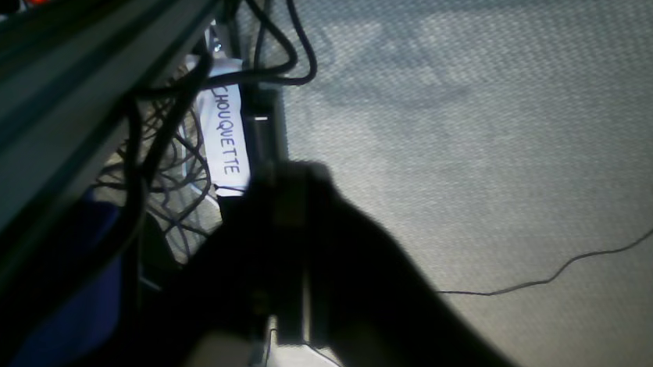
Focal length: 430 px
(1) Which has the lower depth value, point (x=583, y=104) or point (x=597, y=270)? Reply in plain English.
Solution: Point (x=583, y=104) sits closer.
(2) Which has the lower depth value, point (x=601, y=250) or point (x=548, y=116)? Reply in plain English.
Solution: Pretty sure it's point (x=548, y=116).
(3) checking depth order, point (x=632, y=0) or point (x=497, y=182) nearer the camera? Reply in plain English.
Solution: Pretty sure it's point (x=632, y=0).
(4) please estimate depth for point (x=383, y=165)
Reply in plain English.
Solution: Roughly 70cm from the viewpoint.
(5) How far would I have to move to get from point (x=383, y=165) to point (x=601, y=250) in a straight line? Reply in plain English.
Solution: roughly 44cm
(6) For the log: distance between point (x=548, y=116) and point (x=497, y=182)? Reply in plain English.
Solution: Straight line: 12cm.
